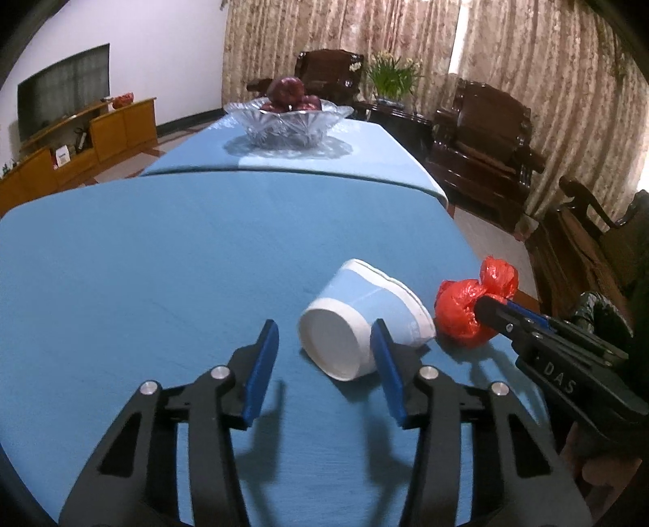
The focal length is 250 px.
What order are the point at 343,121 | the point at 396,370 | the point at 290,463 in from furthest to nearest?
1. the point at 343,121
2. the point at 290,463
3. the point at 396,370

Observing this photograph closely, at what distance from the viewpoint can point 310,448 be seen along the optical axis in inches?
4.46

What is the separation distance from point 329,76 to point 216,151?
224.6 centimetres

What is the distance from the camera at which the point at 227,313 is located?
0.570ft

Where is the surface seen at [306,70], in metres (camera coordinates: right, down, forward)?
(-0.199, -2.028, 2.001)

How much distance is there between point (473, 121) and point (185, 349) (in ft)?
7.65

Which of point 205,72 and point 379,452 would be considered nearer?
point 379,452

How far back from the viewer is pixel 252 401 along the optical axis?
0.226 ft

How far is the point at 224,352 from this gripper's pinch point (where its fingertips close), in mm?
75

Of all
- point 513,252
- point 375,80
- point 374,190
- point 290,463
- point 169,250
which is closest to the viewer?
point 290,463

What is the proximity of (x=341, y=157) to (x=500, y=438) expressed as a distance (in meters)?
0.47

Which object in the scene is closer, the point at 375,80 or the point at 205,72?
the point at 375,80

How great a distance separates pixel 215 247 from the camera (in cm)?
22.4

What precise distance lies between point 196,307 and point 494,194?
1.78m

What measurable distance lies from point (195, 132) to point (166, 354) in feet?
10.31

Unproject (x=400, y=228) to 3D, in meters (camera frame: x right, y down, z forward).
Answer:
(0.087, -0.044, 0.282)

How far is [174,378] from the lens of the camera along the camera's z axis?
0.13 metres

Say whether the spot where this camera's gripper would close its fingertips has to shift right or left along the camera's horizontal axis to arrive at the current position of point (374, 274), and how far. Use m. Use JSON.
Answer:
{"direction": "right", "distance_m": 0.029}

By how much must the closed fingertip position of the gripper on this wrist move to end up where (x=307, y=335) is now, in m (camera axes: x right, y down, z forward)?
(-0.010, 0.005, 0.009)

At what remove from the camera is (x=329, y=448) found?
0.375ft

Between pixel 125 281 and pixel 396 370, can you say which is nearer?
pixel 396 370

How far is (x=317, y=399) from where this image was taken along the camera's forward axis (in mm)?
137

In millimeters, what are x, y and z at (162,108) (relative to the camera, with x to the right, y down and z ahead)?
(-2036, -1960, 2119)

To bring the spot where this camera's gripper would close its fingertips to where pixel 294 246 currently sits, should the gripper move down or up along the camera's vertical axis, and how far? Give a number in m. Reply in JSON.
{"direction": "up", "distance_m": 0.054}

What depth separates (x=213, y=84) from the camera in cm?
260.4

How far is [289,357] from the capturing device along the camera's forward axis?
0.16 m
